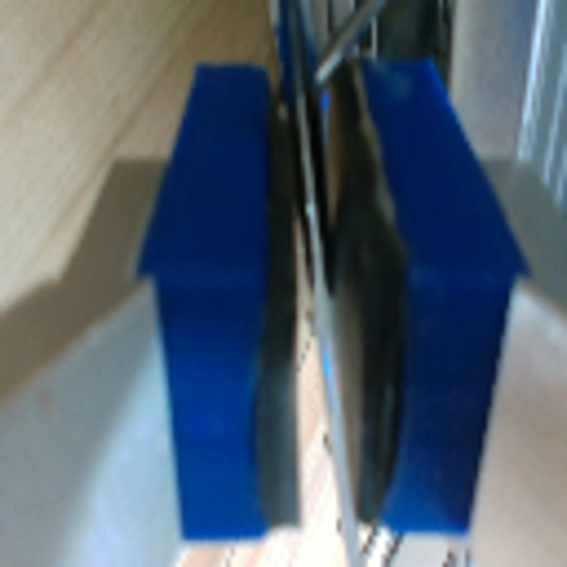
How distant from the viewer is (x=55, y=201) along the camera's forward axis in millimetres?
153

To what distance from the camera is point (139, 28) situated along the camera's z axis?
16.2 centimetres

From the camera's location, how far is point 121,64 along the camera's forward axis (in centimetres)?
16.1

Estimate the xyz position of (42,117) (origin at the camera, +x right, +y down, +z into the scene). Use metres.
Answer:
(-0.064, -0.032, 0.145)

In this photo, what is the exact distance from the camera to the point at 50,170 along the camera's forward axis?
0.493 ft

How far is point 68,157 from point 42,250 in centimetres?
2.1

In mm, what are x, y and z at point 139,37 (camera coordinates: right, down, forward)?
(-43, -54, 163)

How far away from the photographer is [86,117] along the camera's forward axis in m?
0.155

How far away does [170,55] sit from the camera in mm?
174

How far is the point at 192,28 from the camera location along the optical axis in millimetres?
178

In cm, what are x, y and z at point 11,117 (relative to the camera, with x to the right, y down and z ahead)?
(-6.9, -3.1, 13.9)

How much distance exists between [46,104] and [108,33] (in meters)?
0.024

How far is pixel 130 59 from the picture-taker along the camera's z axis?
0.534 ft

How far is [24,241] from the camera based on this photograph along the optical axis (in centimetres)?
15.0
